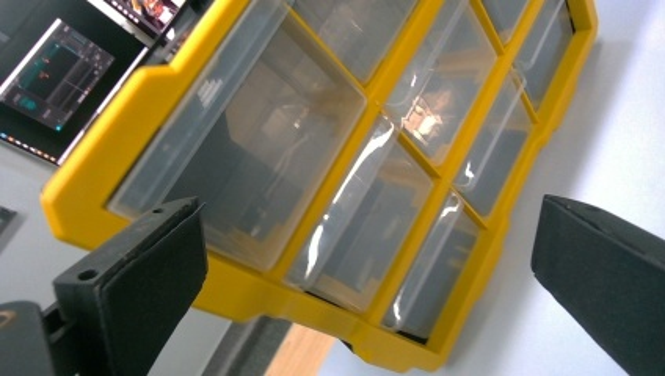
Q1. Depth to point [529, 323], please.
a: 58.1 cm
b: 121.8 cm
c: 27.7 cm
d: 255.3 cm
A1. c

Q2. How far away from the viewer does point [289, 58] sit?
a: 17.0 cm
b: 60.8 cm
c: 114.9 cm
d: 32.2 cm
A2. a

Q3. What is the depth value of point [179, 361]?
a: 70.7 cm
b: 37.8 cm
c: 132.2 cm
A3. c

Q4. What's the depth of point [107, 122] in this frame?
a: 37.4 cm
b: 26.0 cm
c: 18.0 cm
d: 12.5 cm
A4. d

